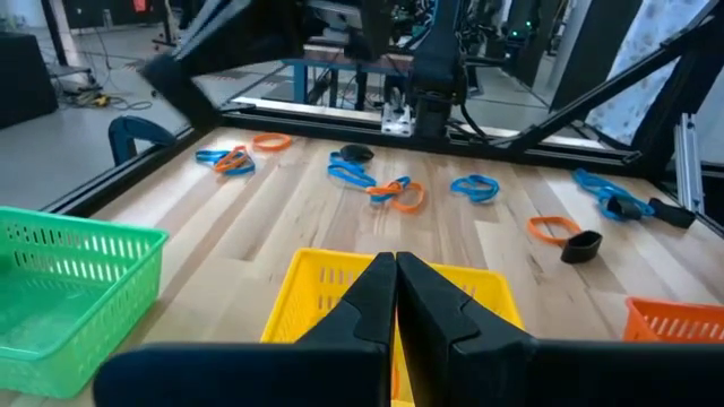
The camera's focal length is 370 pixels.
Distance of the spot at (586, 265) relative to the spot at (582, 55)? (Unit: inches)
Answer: About 153 in, straight-line.
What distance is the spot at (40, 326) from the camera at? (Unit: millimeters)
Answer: About 255 mm from the camera.
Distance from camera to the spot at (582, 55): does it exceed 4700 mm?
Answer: no
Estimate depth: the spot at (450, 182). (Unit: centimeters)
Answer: Its depth is about 52 cm.
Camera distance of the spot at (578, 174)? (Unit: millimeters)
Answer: The spot at (578, 174) sits about 568 mm away.
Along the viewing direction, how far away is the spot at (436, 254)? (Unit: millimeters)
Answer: 373 mm, roughly.
